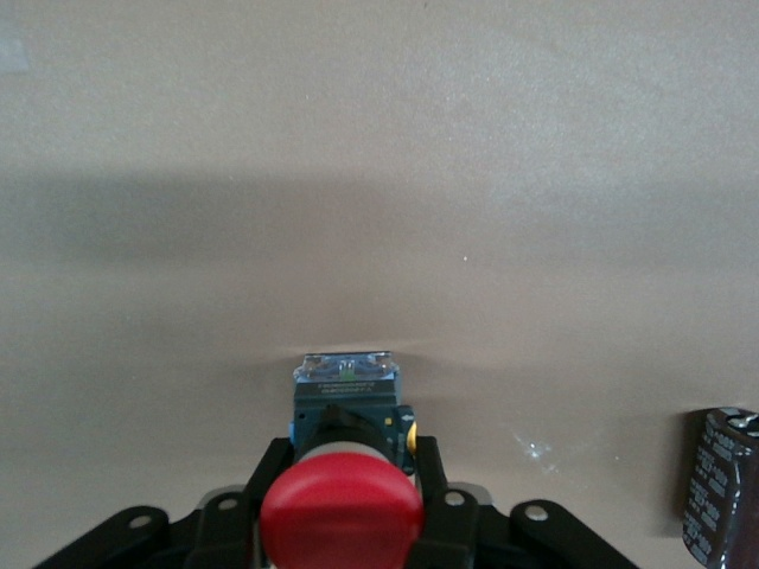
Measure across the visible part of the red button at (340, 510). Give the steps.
True size ≈ 3.8 cm
Endpoints: (262, 510), (422, 510)
Apparent size = 422 - 262 = 160 px
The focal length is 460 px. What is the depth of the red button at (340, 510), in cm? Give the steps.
Distance = focal length × true size / apparent size = 460 × 3.8 / 160 = 10.9 cm
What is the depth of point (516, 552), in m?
0.10
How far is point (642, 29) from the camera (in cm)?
15.1
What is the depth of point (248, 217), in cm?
16.1
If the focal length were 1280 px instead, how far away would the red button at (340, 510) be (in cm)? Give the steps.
Distance = focal length × true size / apparent size = 1280 × 3.8 / 160 = 30.4 cm
